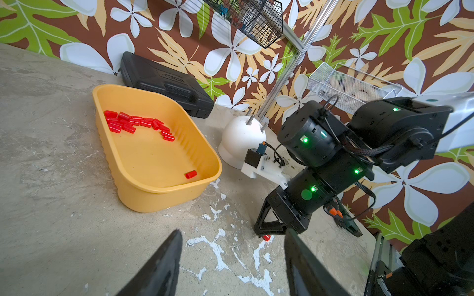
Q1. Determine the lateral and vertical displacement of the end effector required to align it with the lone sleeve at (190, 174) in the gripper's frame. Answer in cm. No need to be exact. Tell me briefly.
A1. You'd move 9 centimetres left and 11 centimetres down.

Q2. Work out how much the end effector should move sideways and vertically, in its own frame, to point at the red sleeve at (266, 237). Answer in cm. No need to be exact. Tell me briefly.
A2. Move 6 centimetres right and 20 centimetres down.

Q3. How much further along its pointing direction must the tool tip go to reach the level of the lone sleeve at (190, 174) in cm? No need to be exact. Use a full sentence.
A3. Measured along the approach axis, the fingertips are short of the lone sleeve at (190, 174) by 20 centimetres.

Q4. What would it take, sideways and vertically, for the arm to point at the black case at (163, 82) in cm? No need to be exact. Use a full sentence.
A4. To point right at the black case at (163, 82), I need to shift 19 centimetres left and 3 centimetres up.

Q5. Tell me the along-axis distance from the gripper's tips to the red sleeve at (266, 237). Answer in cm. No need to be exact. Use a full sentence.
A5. The remaining forward travel before the fingers are even with the red sleeve at (266, 237) is 15 centimetres.

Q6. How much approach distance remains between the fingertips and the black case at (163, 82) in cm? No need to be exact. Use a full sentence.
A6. Along the tool axis, the black case at (163, 82) sits beyond the tool tip by 41 centimetres.

